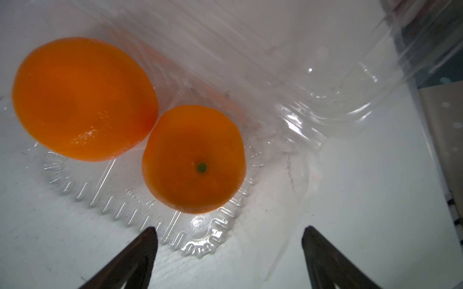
the orange @ <85, 100> depth along approach from fingertips (inches) ... 1.2
TCP vertical move in camera frame for the orange @ <85, 100> ... up
sideways offset of the orange @ <85, 100> from fingertips (inches; positive means right) ... -3.3
